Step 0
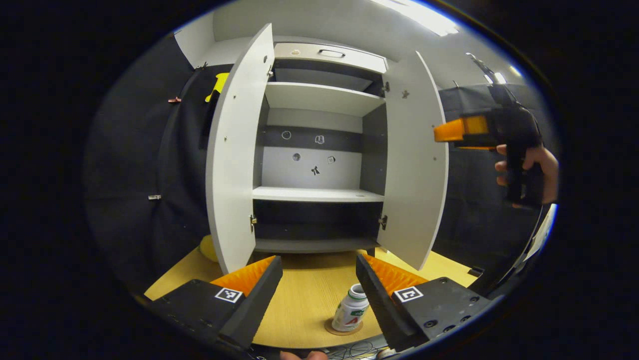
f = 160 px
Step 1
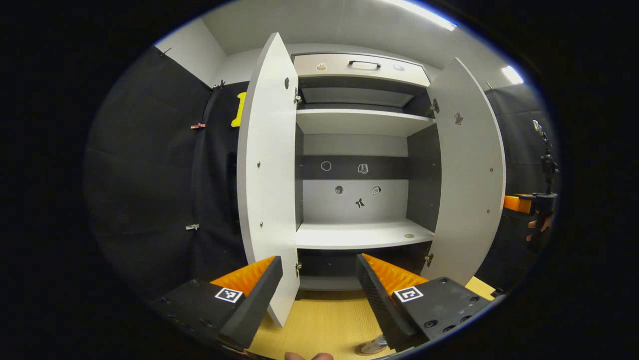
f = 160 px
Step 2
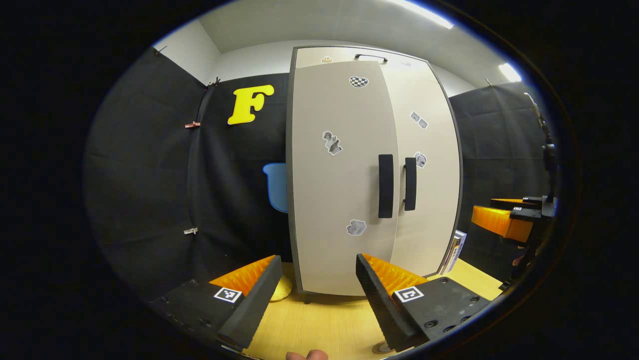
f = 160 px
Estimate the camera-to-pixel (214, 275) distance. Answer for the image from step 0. Maybe 15.8 inches.
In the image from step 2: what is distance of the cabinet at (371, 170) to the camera Depth: 12.2 inches.
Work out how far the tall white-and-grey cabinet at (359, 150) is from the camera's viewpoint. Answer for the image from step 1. 27.8 inches or so.
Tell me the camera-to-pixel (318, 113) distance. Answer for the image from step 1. Around 18.5 inches.
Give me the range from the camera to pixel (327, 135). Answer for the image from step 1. That's 28.1 inches.
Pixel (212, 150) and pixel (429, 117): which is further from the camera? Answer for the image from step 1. It would be pixel (212, 150).
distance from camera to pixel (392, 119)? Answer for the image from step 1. Depth: 18.7 inches.
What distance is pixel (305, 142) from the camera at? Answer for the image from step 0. 30.3 inches, roughly.
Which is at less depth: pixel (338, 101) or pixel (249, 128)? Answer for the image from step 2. Pixel (338, 101) is nearer the lens.
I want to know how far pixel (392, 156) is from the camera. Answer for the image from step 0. It's about 20.2 inches away.
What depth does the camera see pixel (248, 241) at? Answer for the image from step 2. About 34.2 inches from the camera.
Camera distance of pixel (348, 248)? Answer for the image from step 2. Depth: 13.5 inches.
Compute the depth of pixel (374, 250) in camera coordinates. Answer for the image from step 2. About 12.5 inches.
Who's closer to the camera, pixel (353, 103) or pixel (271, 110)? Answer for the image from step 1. Pixel (271, 110) is closer.
